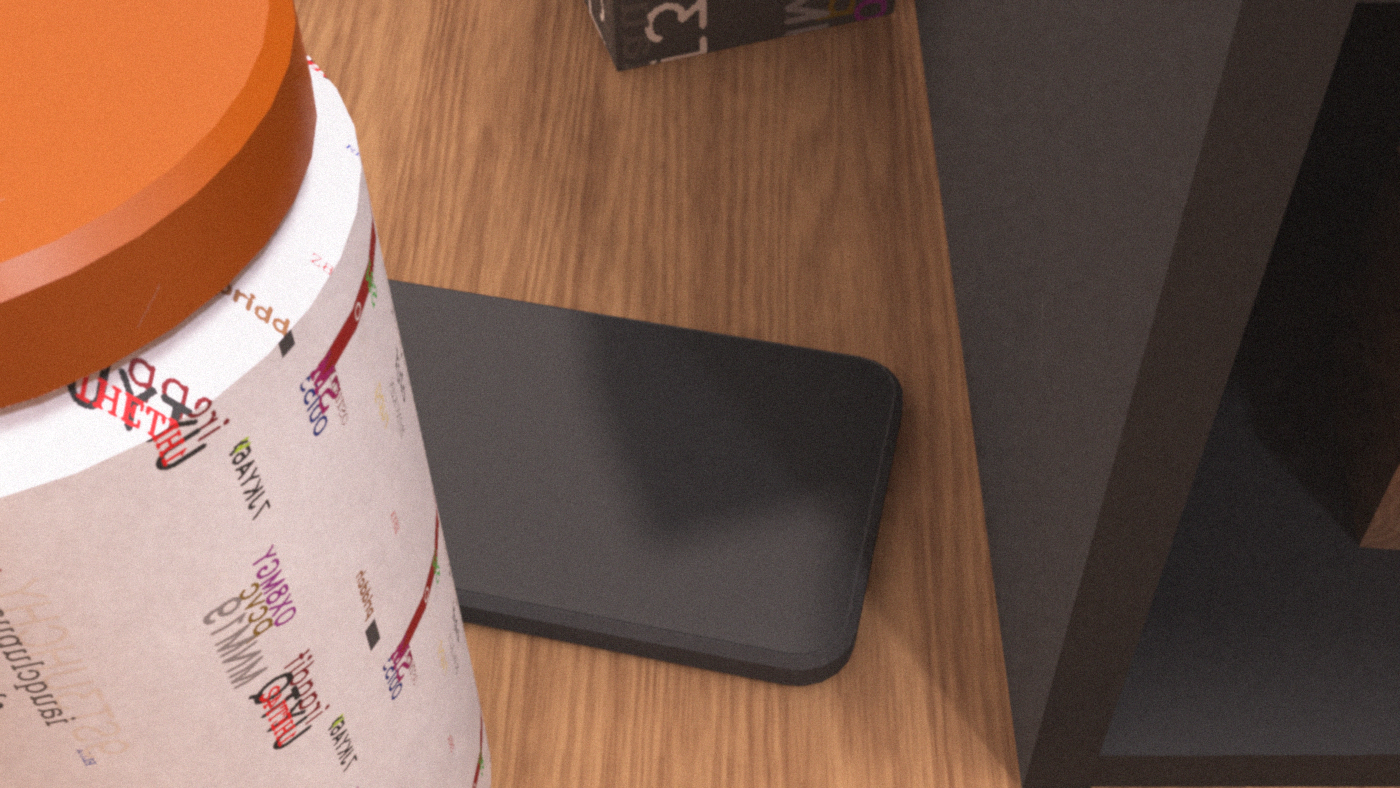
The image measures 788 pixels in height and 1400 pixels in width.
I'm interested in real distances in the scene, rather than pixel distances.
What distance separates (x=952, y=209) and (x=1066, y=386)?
11.5cm

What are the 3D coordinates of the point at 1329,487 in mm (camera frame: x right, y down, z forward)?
(109, 16, 288)

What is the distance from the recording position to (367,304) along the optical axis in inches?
6.69

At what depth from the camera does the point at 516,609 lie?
0.909 feet

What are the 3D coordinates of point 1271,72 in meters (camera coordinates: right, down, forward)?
(0.054, -0.030, 0.156)

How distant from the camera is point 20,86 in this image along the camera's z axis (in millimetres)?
145

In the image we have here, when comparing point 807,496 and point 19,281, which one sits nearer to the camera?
point 19,281

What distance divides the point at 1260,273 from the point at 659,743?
13.3cm

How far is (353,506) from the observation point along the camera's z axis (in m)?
0.176

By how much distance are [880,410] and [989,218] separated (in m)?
0.040

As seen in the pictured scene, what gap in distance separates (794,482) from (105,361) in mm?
167

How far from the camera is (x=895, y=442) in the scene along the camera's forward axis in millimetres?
302

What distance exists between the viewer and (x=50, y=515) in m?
0.145

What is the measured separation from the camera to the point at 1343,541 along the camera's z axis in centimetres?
28.0

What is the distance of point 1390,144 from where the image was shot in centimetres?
34.7

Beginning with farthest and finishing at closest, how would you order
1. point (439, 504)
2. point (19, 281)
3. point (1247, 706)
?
point (439, 504), point (1247, 706), point (19, 281)

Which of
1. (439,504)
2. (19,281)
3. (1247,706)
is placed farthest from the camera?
(439,504)

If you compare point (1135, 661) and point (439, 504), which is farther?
point (439, 504)

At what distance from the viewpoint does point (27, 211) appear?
13.5 centimetres

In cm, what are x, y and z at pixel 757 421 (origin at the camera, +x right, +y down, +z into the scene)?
(1.0, 0.5, 30.2)

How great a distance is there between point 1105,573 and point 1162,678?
5.5cm

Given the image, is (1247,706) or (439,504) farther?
(439,504)
